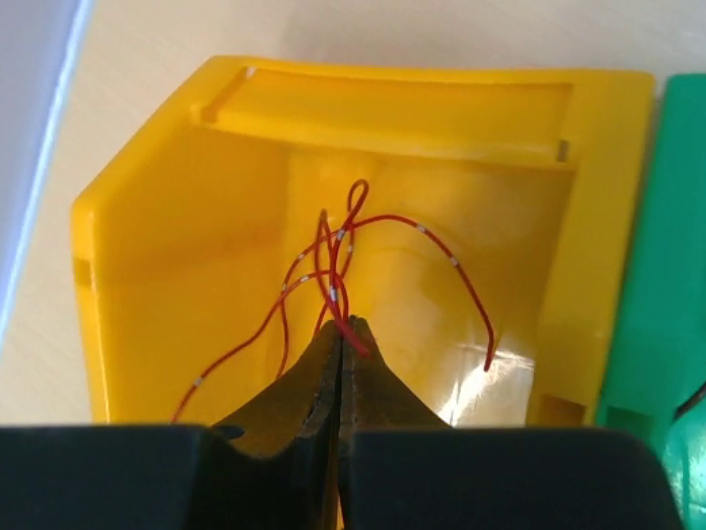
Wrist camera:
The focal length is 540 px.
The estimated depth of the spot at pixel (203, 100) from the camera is 14.4 cm.
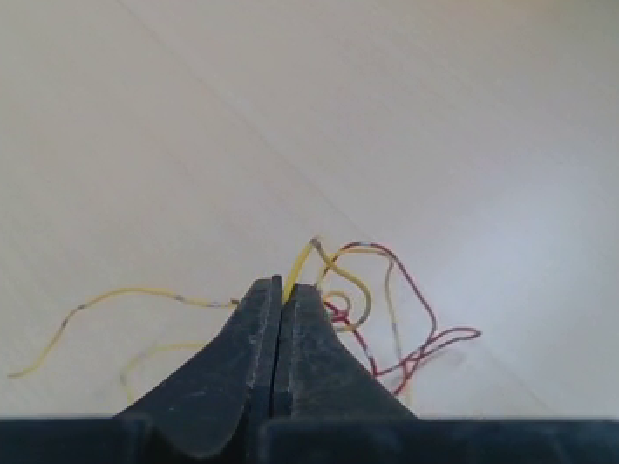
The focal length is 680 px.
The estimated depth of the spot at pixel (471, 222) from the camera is 37.2 cm.
